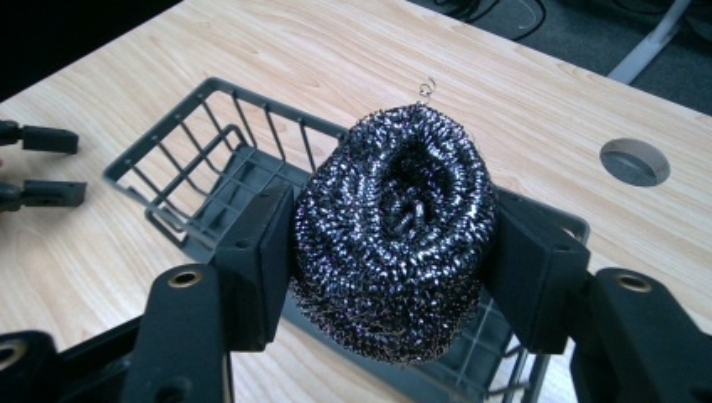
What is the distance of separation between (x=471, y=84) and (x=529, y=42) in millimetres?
1299

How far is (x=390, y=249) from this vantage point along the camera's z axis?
0.075 metres

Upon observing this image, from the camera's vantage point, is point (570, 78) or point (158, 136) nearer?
point (158, 136)

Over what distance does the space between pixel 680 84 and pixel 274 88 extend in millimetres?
1459

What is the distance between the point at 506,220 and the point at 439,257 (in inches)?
0.82

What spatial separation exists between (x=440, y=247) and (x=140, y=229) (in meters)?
0.299

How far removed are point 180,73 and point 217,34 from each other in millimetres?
75

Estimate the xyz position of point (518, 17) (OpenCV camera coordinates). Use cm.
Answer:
(67.4, -76.1, 150.3)

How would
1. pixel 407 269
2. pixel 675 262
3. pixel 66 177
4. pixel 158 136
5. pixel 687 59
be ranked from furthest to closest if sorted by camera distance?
pixel 687 59, pixel 66 177, pixel 675 262, pixel 158 136, pixel 407 269

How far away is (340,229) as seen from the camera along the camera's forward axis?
0.257ft

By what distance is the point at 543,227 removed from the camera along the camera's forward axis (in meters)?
0.078

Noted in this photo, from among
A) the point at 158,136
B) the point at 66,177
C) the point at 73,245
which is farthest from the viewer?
the point at 66,177

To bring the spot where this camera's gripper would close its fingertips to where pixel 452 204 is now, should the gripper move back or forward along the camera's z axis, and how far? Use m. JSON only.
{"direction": "back", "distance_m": 0.032}

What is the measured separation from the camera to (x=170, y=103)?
0.382 m

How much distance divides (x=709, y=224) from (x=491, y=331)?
0.195m

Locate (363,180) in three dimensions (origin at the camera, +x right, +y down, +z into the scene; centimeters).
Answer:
(0.2, -0.5, 8.1)

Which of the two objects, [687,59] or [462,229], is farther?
[687,59]

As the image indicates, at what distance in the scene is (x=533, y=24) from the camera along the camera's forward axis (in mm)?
1473

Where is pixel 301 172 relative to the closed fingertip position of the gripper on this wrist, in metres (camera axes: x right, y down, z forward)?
(-0.048, -0.028, 0.156)

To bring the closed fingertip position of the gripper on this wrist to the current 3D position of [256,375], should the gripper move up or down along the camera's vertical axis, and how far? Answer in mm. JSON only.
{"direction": "down", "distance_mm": 104}

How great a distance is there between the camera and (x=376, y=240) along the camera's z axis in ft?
0.248

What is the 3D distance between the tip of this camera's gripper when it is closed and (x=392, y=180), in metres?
0.031

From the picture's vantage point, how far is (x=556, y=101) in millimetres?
335

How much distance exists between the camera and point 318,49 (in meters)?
0.408

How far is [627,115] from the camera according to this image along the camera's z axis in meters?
0.319

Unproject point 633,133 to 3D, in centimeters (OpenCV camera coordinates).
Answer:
(23.6, -5.7, 30.7)

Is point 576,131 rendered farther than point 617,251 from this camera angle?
Yes
